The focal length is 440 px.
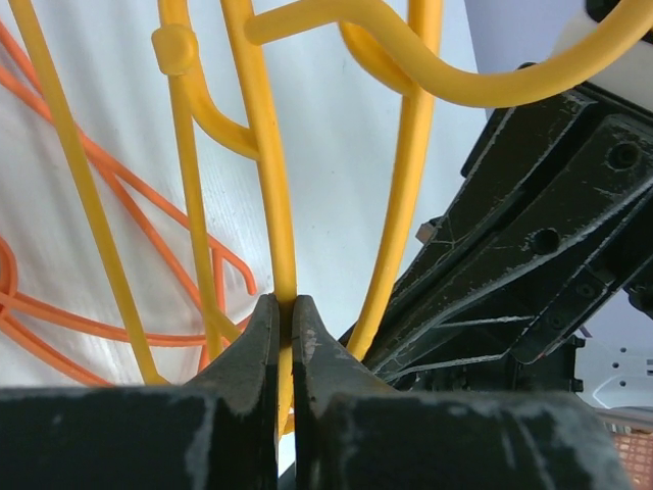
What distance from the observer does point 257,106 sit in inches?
4.46

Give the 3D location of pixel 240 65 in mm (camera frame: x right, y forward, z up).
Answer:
(-22, 110, 45)

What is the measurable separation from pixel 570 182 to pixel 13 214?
248 mm

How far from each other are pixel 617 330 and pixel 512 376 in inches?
4.90

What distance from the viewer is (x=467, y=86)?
96 millimetres

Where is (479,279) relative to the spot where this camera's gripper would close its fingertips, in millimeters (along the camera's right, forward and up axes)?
(64, 2, 8)

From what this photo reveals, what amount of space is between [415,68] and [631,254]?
0.388ft

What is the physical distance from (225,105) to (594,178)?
0.257 metres

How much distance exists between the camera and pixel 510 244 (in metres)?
0.151

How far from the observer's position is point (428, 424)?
3.3 cm

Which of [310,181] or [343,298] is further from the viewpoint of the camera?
[343,298]

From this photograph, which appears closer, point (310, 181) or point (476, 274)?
point (476, 274)

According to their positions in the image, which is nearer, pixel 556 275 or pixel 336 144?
pixel 556 275

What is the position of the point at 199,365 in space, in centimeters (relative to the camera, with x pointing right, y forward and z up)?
(-8.6, 29.2, -8.2)

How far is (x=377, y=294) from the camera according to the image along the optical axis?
130 millimetres

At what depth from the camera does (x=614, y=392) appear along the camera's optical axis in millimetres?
451

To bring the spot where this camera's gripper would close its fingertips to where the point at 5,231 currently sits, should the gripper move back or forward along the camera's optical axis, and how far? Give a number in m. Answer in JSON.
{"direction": "forward", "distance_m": 0.062}

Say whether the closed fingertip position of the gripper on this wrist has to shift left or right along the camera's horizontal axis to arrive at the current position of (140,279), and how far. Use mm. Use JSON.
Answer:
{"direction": "left", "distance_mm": 102}

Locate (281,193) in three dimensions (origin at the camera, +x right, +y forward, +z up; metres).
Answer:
(-0.013, 0.123, 0.014)

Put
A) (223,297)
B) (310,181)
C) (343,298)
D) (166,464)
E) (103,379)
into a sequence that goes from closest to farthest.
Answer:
(166,464) → (103,379) → (223,297) → (310,181) → (343,298)

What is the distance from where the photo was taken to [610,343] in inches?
18.64

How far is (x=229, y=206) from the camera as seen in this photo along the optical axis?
1.059ft

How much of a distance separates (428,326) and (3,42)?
0.806 ft

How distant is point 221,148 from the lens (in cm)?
32.0

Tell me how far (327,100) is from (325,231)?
0.126m

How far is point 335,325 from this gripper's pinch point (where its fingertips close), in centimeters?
26.9

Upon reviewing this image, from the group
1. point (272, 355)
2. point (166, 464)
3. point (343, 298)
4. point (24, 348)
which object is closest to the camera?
point (166, 464)
